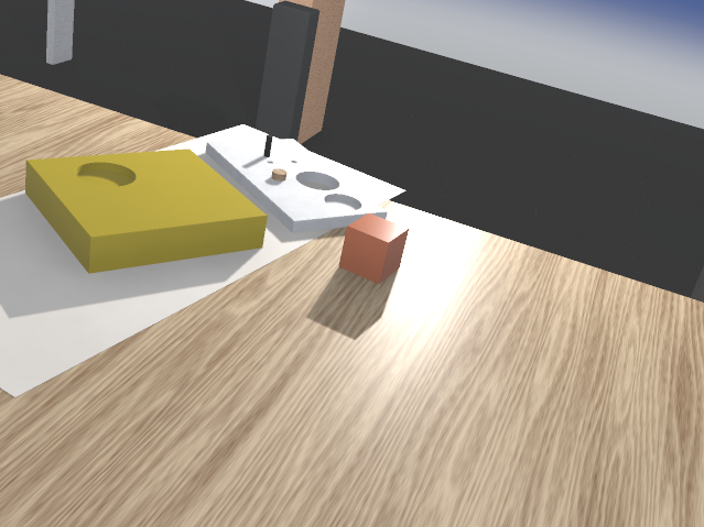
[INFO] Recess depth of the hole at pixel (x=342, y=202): 5 mm
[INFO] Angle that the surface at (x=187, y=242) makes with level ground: 90 degrees
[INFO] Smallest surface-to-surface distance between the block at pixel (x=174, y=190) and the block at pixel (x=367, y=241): 63 mm
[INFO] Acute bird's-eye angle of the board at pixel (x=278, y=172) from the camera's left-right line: 57 degrees
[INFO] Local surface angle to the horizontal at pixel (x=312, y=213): 2 degrees
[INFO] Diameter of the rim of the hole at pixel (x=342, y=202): 34 mm
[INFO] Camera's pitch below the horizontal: 27 degrees
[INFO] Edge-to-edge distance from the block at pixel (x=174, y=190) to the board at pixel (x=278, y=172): 39 mm
